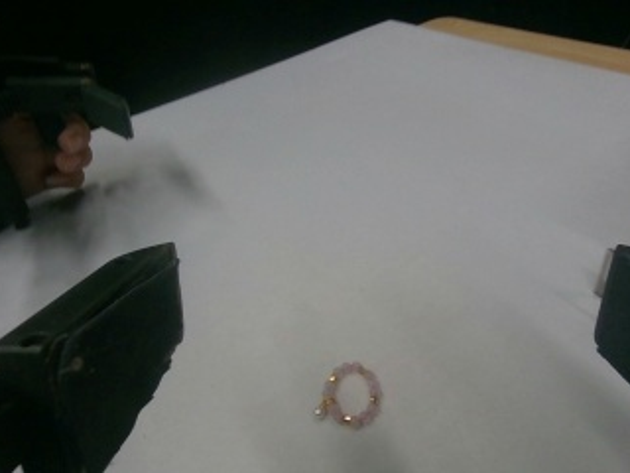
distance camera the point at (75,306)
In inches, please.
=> 2.6
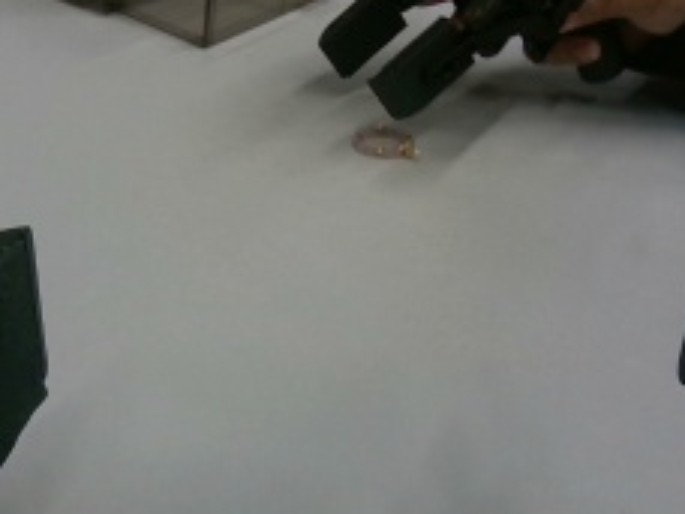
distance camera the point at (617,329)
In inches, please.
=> 8.5
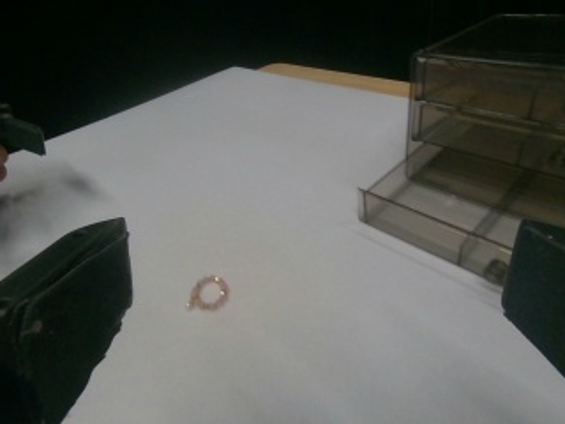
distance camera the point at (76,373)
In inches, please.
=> 2.7
